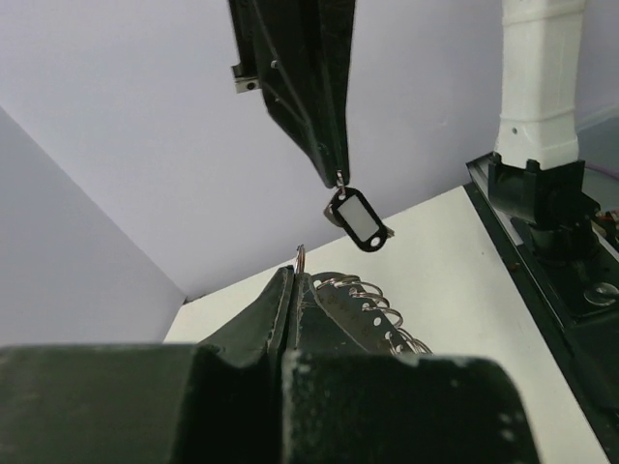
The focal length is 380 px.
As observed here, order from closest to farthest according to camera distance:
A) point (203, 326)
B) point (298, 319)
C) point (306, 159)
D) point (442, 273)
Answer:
point (298, 319), point (442, 273), point (306, 159), point (203, 326)

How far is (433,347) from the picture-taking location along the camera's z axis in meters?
0.466

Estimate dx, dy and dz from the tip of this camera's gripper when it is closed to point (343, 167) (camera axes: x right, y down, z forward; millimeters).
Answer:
(26, -57, 72)

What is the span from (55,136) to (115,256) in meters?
0.274

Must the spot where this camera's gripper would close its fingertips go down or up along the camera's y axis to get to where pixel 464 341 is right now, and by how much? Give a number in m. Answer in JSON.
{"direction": "down", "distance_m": 0.108}

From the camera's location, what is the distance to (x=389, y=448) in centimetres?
2.9

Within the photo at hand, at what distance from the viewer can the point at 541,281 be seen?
1.479 ft

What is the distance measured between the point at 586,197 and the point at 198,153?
0.642 m

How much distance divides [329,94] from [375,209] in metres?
0.605

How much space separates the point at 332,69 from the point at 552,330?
0.378 m

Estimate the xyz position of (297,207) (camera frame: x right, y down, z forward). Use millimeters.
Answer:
(-21, -62, 813)

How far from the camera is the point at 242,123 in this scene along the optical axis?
72.0cm

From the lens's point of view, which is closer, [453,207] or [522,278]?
[522,278]

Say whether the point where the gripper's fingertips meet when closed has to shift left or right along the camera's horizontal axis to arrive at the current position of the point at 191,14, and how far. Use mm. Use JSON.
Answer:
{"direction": "left", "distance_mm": 186}

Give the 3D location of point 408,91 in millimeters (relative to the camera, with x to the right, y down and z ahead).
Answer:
(176, -252, 659)

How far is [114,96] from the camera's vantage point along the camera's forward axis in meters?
0.711

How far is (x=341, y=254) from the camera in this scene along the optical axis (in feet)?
2.402

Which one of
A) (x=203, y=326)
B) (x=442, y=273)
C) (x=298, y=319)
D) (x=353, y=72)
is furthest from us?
(x=203, y=326)

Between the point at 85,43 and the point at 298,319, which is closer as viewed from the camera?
the point at 298,319

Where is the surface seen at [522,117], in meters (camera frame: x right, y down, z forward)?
(0.211, -0.116, 0.369)

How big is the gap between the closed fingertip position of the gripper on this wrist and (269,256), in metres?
0.752

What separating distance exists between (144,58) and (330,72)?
0.597 m

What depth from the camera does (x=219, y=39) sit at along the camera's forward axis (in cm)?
63.7

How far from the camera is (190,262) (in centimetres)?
93.2

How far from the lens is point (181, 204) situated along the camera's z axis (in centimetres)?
83.7

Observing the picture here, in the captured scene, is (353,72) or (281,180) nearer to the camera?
(353,72)

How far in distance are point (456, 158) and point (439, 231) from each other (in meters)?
0.178
